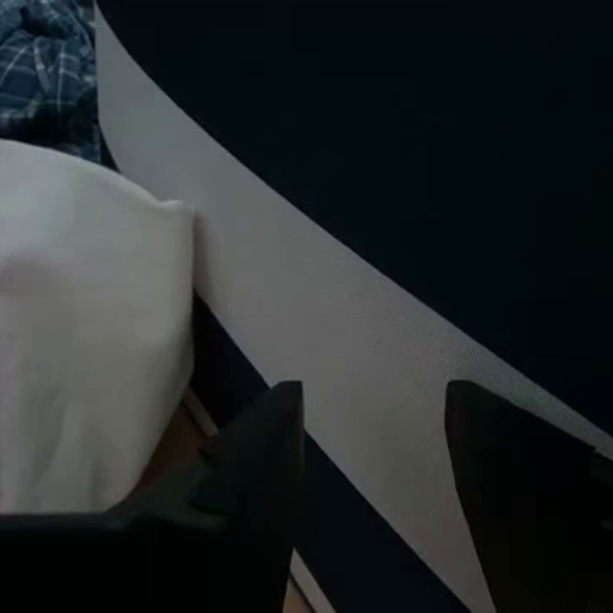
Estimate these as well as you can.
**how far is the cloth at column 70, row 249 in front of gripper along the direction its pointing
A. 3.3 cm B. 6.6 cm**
B

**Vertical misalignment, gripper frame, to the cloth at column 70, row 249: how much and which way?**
1.4 cm up.

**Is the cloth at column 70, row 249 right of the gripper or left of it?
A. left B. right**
A

